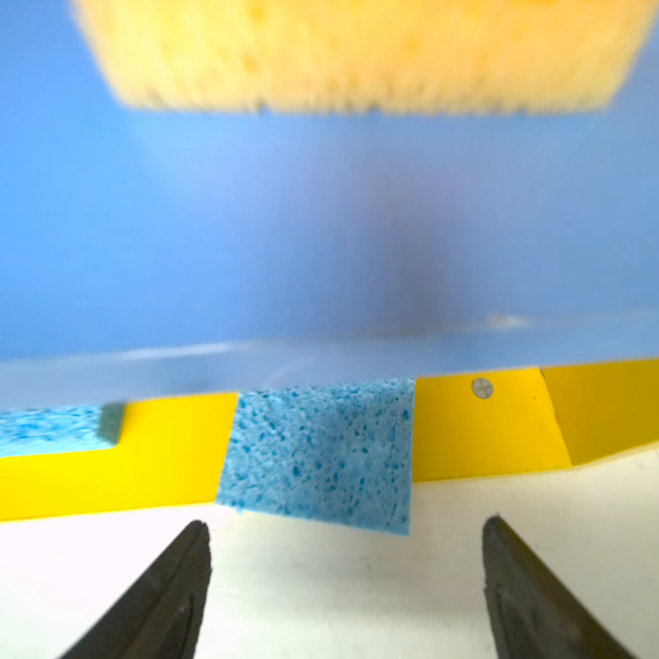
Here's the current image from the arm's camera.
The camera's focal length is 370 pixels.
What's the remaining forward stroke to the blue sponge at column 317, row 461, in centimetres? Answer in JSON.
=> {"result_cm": 4.9}
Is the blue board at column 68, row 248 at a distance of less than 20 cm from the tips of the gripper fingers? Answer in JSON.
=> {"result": true}
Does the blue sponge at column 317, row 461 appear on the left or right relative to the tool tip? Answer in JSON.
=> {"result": "left"}
